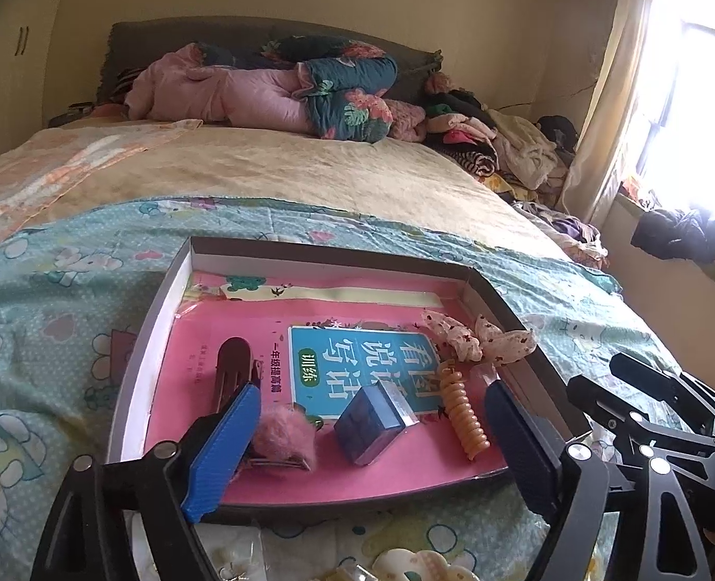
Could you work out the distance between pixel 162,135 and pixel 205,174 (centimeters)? approx 50.1 cm
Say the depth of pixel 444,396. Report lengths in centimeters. About 21.5 cm from the camera.
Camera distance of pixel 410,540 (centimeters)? Roughly 13.3 cm.
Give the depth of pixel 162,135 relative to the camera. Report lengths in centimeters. That's 76.4 cm.
